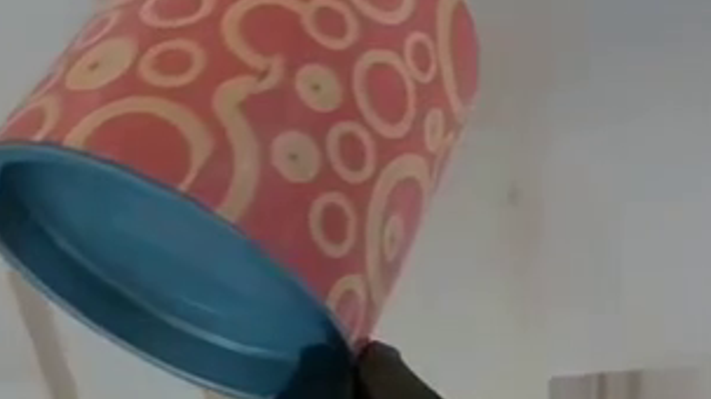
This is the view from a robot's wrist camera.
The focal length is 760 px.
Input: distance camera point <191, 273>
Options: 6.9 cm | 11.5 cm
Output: 11.5 cm
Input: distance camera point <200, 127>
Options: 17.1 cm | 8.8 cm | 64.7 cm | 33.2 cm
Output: 8.8 cm
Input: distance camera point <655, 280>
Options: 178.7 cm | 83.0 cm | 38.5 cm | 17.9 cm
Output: 17.9 cm
